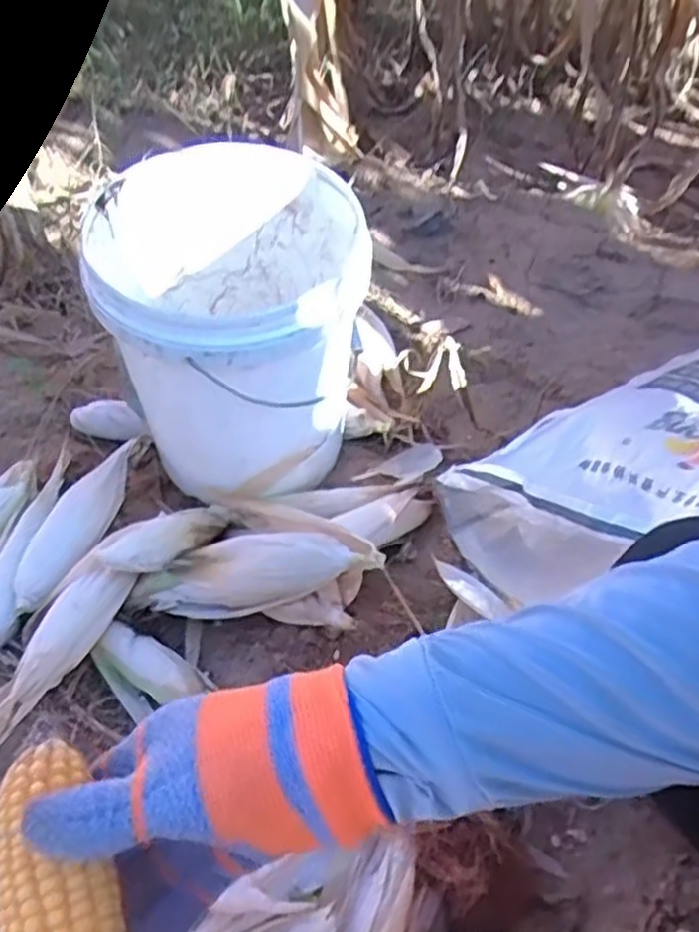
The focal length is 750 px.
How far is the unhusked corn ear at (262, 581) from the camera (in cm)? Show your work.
Edge pixels: (125, 607), (347, 547)
Physical span: about 25.5 cm
Apparent span = sqrt((347 - 125)^2 + (607 - 547)^2) = 230 px
Depth = focal length * physical span / apparent span = 750 * 25.5 / 230 = 83.2 cm
